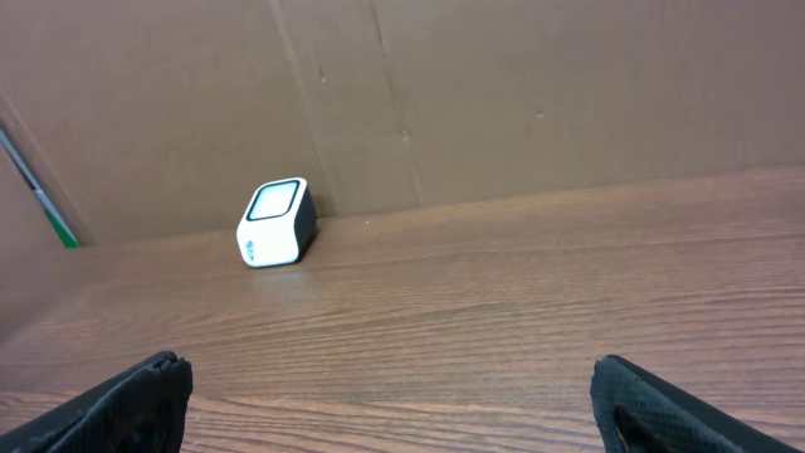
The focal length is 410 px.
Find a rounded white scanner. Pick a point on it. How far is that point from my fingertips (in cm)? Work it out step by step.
Where the fingertips would meet: at (398, 374), depth ≈ 9.5 cm
Rounded white scanner: at (278, 222), depth ≈ 56.5 cm
Ahead = object depth − fingertip depth = 56.5 − 9.5 = 47.0 cm
Right of the fingertips ≈ -16.6 cm
Down from the fingertips ≈ -3.9 cm
Distance = √(ahead² + right² + down²) = √(47.0² + (-16.6)² + (-3.9)²) = 50.0 cm
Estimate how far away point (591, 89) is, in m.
0.53
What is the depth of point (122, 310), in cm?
57.1
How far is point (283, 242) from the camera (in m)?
0.56
